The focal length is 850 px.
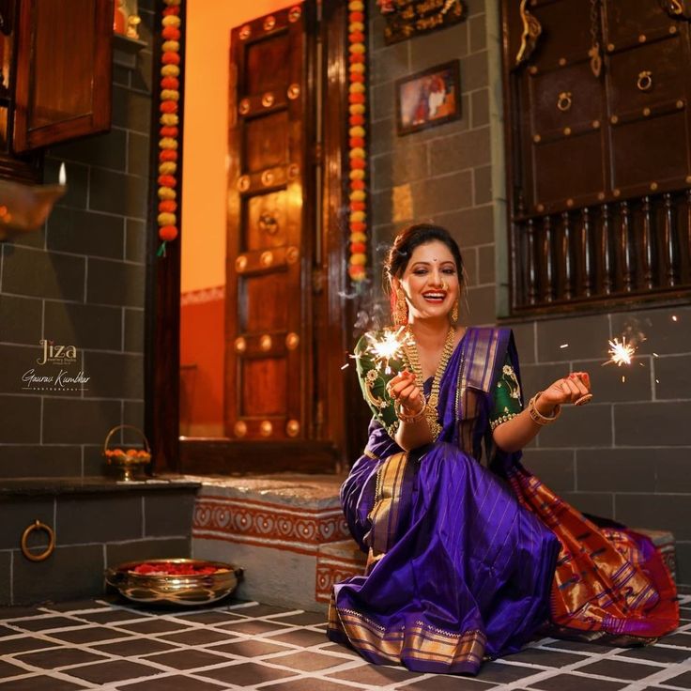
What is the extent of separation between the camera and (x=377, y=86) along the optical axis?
16.3ft

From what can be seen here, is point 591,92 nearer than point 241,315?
Yes

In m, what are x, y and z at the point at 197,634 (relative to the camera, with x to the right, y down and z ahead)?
(-0.47, 0.92, 2.72)

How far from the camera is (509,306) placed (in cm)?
432

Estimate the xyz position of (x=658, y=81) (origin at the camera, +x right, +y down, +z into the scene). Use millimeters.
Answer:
(1426, -1204, 3881)

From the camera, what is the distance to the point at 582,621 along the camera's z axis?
2.55 metres

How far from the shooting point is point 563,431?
4008 mm

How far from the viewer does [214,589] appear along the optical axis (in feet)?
10.2

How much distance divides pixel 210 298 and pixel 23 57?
112 inches

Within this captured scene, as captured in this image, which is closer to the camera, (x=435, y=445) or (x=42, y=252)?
(x=435, y=445)

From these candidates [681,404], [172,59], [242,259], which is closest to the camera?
[681,404]

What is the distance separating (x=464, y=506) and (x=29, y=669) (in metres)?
1.24

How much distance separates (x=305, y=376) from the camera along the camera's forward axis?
500 cm

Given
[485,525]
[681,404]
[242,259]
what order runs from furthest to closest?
[242,259], [681,404], [485,525]

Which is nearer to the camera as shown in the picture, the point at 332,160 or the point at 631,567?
the point at 631,567

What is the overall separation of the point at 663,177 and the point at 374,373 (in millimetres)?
1959

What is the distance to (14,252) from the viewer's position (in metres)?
3.72

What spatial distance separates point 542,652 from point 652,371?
5.56 ft

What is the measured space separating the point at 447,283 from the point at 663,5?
82.3 inches

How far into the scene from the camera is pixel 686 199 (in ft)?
12.3

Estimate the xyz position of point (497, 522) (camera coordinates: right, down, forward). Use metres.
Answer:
(0.43, 0.50, 2.39)

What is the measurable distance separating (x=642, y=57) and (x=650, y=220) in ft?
2.52

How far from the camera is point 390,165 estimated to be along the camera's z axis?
16.0 feet
